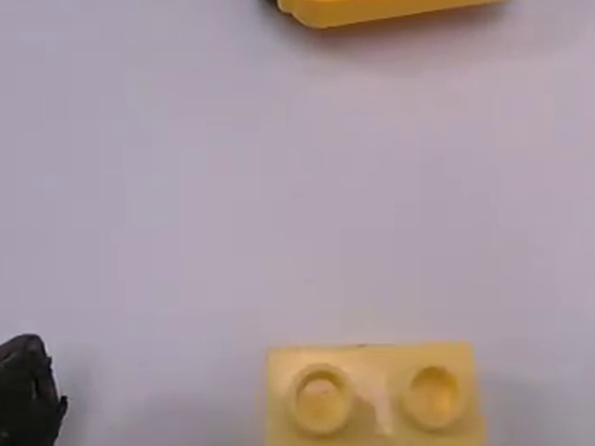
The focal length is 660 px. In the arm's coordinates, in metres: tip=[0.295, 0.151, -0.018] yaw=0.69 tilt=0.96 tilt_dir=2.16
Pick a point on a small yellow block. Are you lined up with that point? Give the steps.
Small yellow block: pixel (376, 431)
Going straight down, the gripper lands at: (371, 372)
Gap right in the image ≈ 0.001 m
Gap up in the image ≈ -0.007 m
Image right, in the arm's axes = (cos(yaw), sin(yaw)) = (cos(0.69), sin(0.69)) = (0.771, 0.637)
Image up, in the arm's axes = (-sin(yaw), cos(yaw)) = (-0.637, 0.771)
Move = gap right · image right + gap up · image up = 0.001 · (0.771, 0.637) + (-0.007) · (-0.637, 0.771) = (0.005, -0.005) m
New position = tip + move = (0.295, 0.151) + (0.005, -0.005) = (0.300, 0.146) m
Distance to move = √(0.005² + (-0.005)²) = 0.007 m
Lined up (within 0.02 m)? 0.007 < 0.02, so yes
